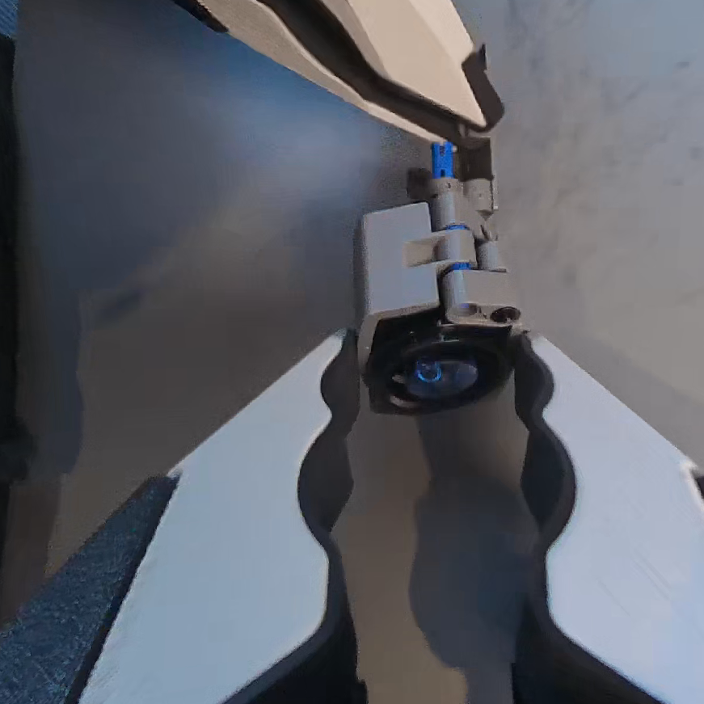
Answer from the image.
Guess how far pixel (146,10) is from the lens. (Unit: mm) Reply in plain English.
From where the picture was taken, pixel (146,10) is about 275 millimeters away.

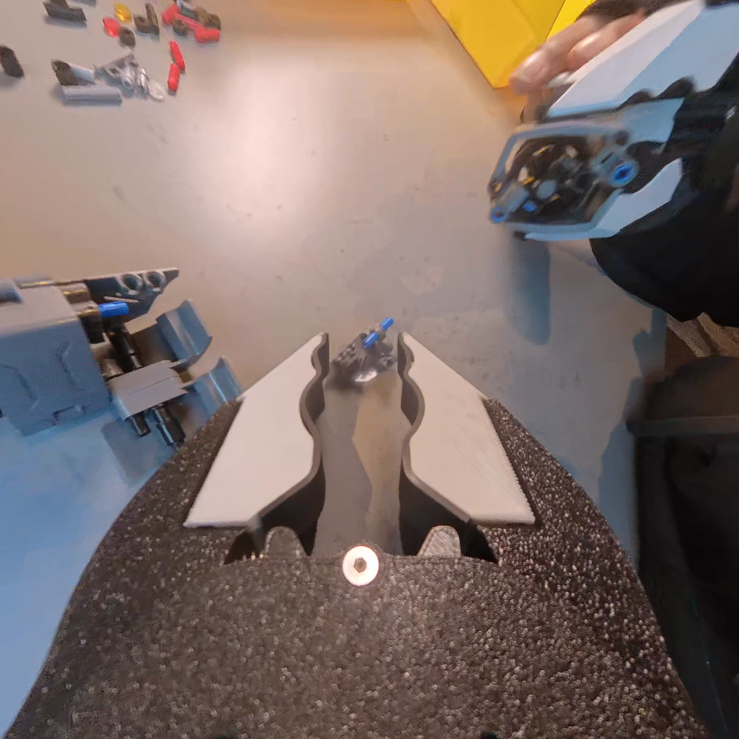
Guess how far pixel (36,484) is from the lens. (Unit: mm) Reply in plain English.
From where the picture was taken, pixel (36,484) is about 111 millimeters away.

